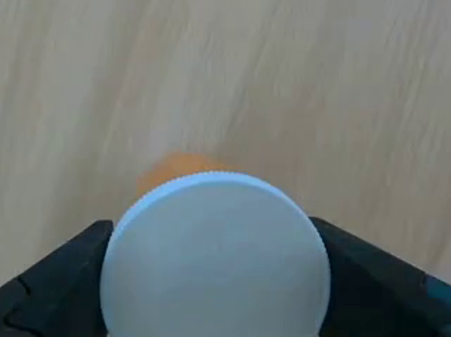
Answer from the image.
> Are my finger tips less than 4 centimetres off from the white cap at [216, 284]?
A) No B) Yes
B
